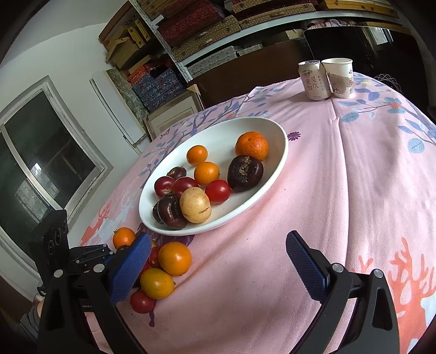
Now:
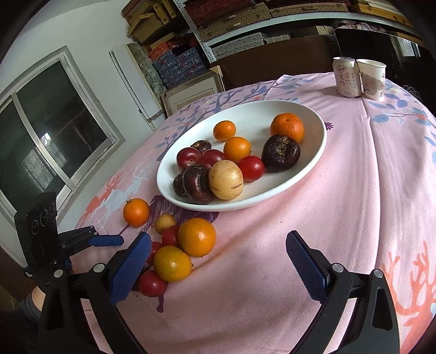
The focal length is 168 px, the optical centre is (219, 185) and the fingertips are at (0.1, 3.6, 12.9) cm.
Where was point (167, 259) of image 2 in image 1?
[151, 279]
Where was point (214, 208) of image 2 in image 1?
[188, 232]
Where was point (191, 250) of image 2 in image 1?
[171, 271]
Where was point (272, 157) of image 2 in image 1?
[236, 179]
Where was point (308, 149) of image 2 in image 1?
[272, 164]
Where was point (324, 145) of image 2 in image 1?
[285, 159]
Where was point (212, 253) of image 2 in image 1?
[190, 271]
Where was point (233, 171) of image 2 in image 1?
[198, 197]
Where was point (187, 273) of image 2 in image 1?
[170, 291]
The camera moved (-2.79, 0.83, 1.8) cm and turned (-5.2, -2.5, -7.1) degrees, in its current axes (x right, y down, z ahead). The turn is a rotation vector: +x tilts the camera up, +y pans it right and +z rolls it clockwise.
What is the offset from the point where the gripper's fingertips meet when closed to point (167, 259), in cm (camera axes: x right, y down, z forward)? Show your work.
In image 1: (151, 279)
Lens distortion: too large to triangulate
Depth: about 13.8 cm
Right of the camera: about -4.7 cm
Down from the camera: about 6.7 cm
From the fingertips = (right, down, depth) - fingertips = (-4.7, 6.7, 13.8) - (0.1, 3.6, 12.9) = (-4.8, 3.1, 0.9) cm
Is that point where the fingertips would close? no
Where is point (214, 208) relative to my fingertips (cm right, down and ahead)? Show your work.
In image 1: (188, 232)
Lens distortion: too large to triangulate
Depth: about 15.0 cm
Right of the camera = (x - centre x) * depth / focal length = (214 - 219) * 15.0 / 168 = -0.4 cm
Down from the camera = (y - centre y) * depth / focal length = (208 - 185) * 15.0 / 168 = 2.1 cm
From the fingertips = (right, down, depth) - fingertips = (-0.4, 2.1, 15.0) - (0.1, 3.6, 12.9) = (-0.5, -1.5, 2.1) cm
Is that point where the fingertips would close? no
